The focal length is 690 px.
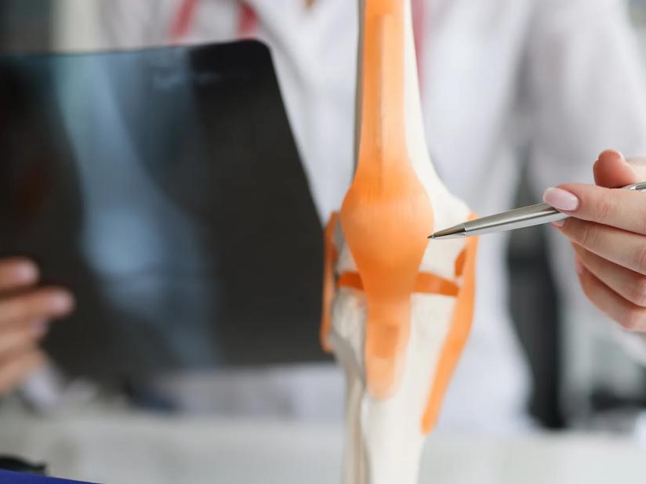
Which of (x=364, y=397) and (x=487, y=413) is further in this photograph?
(x=487, y=413)

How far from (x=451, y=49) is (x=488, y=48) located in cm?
4

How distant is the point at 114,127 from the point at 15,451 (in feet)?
0.69

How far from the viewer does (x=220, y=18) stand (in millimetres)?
462

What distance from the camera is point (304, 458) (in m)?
0.39

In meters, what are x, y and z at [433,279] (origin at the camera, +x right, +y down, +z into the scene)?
(0.04, 0.01, 0.24)

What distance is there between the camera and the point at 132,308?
0.41 metres

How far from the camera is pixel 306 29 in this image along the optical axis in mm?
441

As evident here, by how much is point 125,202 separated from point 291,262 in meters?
0.09

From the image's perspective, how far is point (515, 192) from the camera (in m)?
1.13

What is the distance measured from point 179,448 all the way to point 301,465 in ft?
0.25

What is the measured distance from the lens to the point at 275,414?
53 centimetres

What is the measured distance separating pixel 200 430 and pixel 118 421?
0.06 m

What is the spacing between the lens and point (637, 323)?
0.27m

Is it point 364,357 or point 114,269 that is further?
point 114,269

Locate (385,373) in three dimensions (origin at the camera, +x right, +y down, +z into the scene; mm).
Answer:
(22, 47, 244)

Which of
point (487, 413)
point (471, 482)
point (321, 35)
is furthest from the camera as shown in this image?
point (487, 413)

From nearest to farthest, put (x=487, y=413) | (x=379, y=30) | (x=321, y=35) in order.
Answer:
1. (x=379, y=30)
2. (x=321, y=35)
3. (x=487, y=413)

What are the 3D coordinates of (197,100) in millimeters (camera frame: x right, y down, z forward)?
(-52, -59, 288)

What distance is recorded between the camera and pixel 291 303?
1.21 feet

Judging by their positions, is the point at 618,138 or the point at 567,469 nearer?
the point at 567,469

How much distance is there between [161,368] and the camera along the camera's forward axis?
441 millimetres

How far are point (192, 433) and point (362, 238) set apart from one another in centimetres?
25
